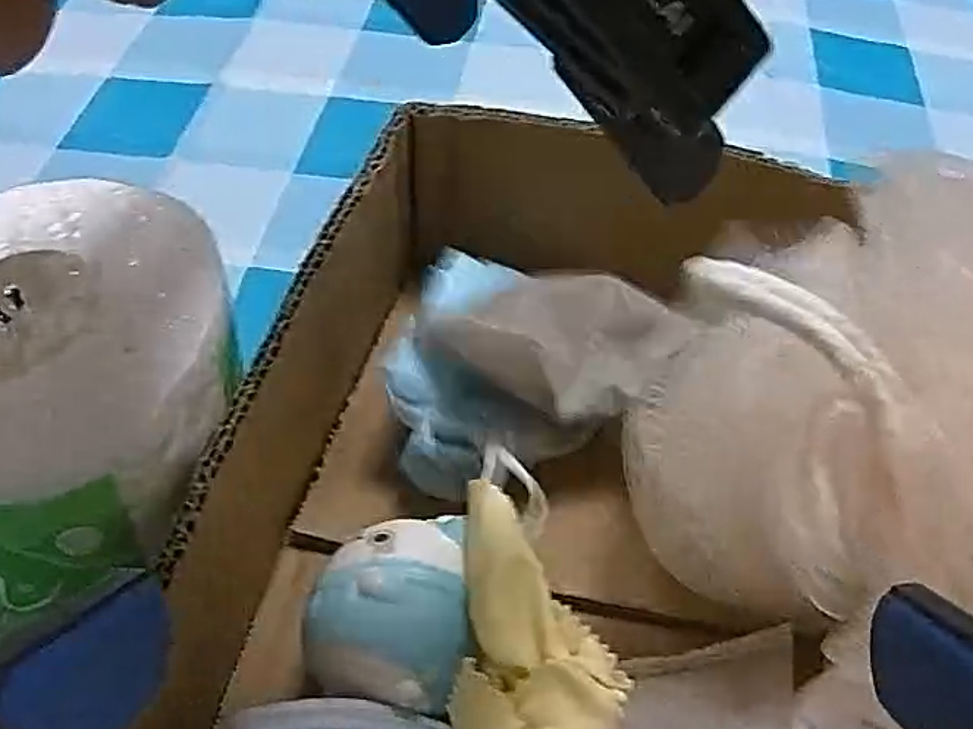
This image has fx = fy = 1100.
Of the open cardboard box @ (329, 283) and the upright wrapped paper roll @ (35, 357), which lies nearer to the camera?
Answer:
the upright wrapped paper roll
Grasp planning: width of the small blue-and-white toy @ (388, 606)? Report lengths in m.
Answer:
approx. 0.04 m
How far off is the yellow cloth @ (534, 723) from whoever took this picture? Report lengths in m.
Answer:
approx. 0.22 m
